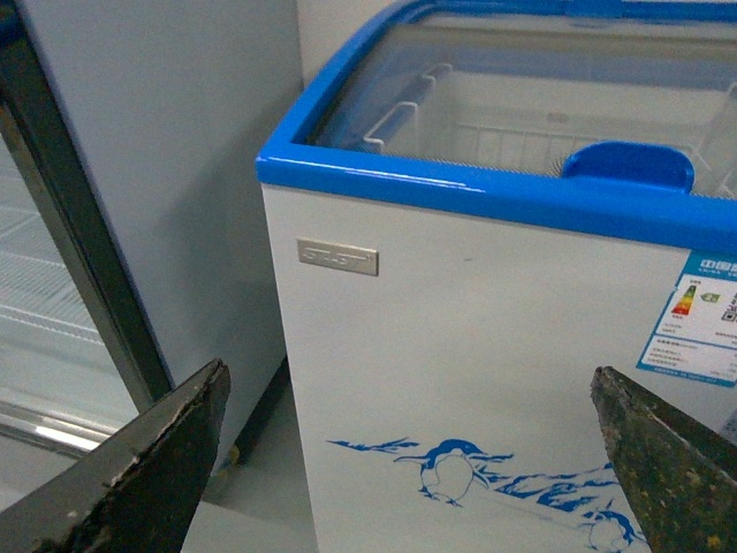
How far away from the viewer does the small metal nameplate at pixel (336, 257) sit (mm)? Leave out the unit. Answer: 381
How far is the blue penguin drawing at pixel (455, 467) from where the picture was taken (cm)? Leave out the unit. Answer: 49.2
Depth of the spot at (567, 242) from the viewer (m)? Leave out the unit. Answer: 0.308
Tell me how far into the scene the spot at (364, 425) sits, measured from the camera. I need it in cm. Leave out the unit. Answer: 50.0
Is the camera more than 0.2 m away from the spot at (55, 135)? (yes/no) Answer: yes
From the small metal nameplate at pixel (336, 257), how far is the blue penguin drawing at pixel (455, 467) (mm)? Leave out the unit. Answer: 274
